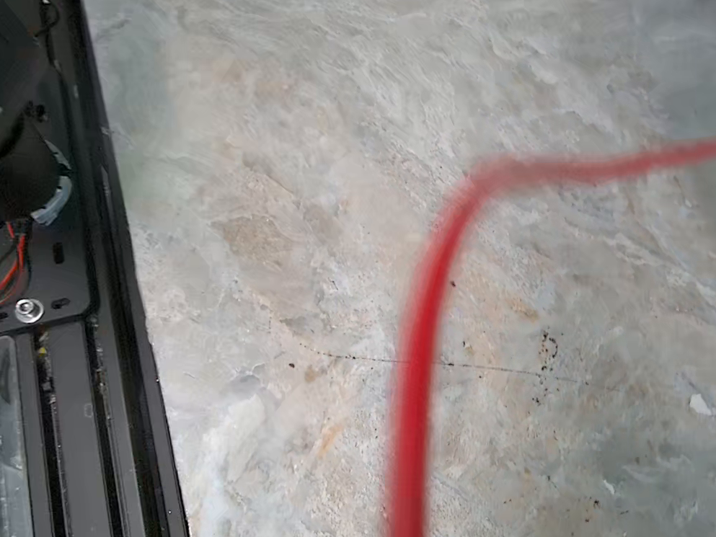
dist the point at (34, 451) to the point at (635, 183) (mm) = 526
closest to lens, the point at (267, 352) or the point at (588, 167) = point at (267, 352)
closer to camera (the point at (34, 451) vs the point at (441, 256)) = point at (34, 451)
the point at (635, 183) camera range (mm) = 458
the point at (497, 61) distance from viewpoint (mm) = 499
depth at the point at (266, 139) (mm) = 431
